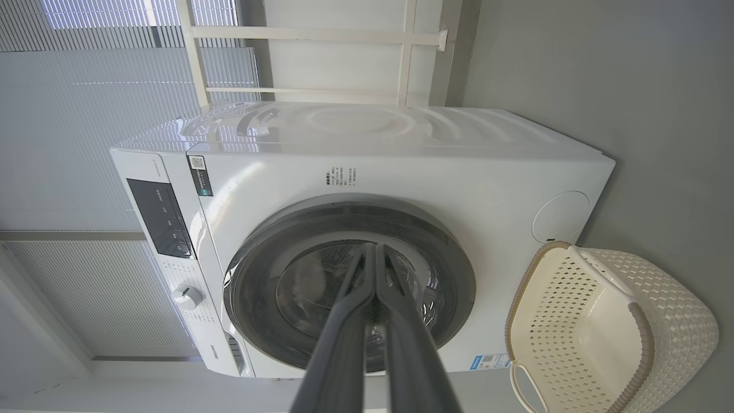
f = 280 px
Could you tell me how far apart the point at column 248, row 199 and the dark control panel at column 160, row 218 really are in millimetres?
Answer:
160 mm
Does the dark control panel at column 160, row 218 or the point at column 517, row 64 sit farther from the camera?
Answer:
the point at column 517, row 64
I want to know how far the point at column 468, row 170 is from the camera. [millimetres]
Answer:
417 mm
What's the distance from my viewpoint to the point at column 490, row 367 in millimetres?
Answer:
703 mm
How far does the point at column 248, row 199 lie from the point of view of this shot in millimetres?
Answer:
427 mm
